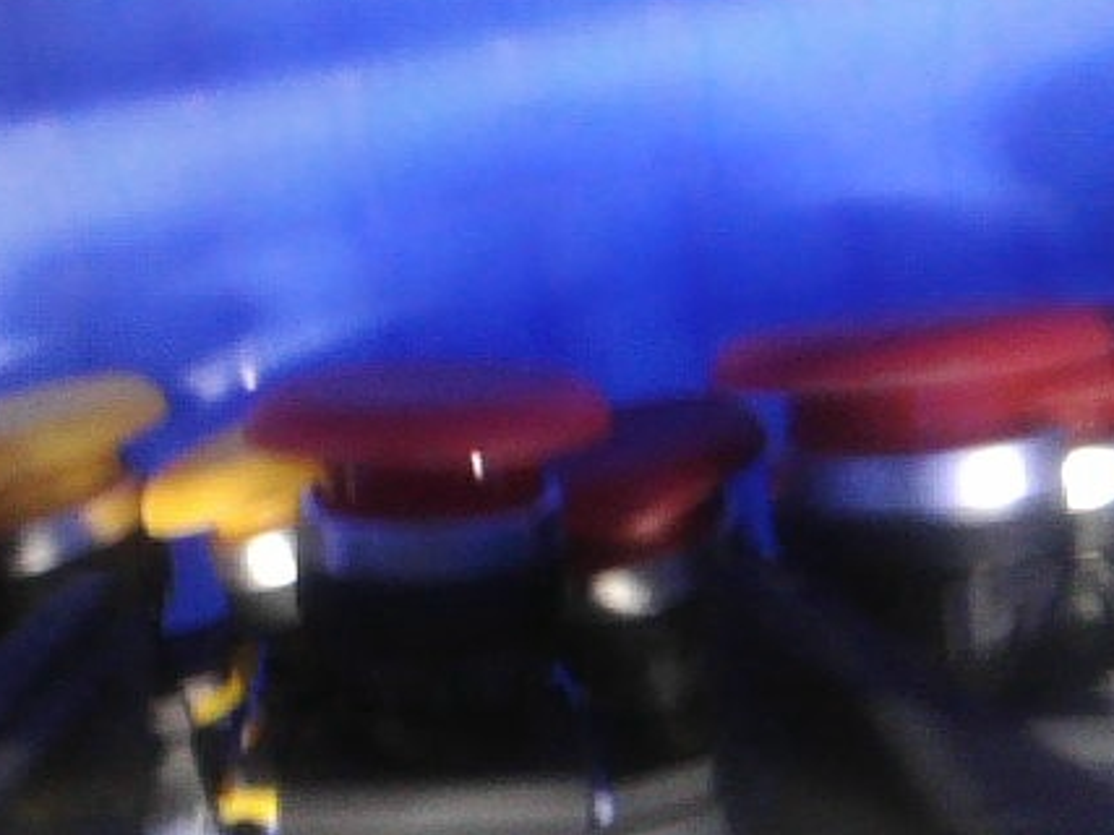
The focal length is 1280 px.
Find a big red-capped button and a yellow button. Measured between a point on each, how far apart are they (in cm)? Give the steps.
Big red-capped button: pixel (410, 439), depth ≈ 12.0 cm
Yellow button: pixel (236, 491), depth ≈ 15.3 cm
Difference across the image ≈ 2.3 cm
Depth difference = 15.3 - 12.0 = 3.3 cm
Distance = sqrt(difference across the image^2 + depth difference^2) = sqrt(2.3^2 + 3.3^2) = 4.0 cm
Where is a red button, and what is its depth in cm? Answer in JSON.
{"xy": [643, 491], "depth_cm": 14.6}
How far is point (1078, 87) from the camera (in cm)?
16.9
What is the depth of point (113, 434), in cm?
15.6
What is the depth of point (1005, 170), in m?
0.17
